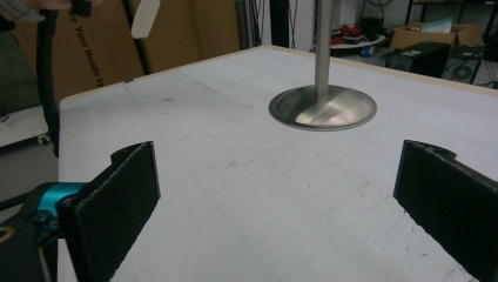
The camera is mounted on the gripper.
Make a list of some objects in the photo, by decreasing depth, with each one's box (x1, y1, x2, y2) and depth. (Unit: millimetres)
1. brown cardboard box: [390, 22, 484, 51]; 2247 mm
2. brown cardboard box: [140, 0, 240, 73]; 1599 mm
3. brown cardboard box: [14, 1, 143, 102]; 1491 mm
4. metal stand: [269, 0, 377, 130]; 339 mm

